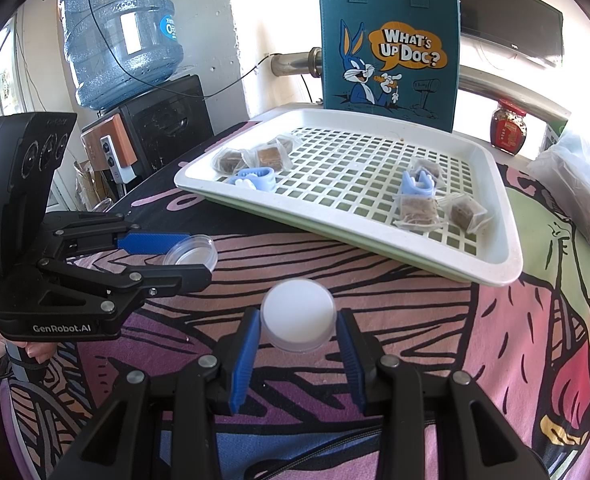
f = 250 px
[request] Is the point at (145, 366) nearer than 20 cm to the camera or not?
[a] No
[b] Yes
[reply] b
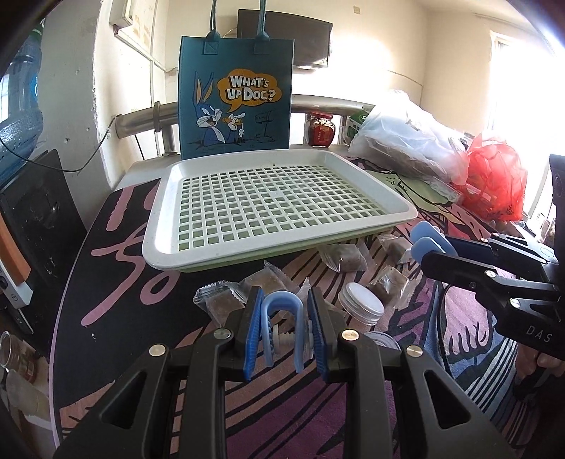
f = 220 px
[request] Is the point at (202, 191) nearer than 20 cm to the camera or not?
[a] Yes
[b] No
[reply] b
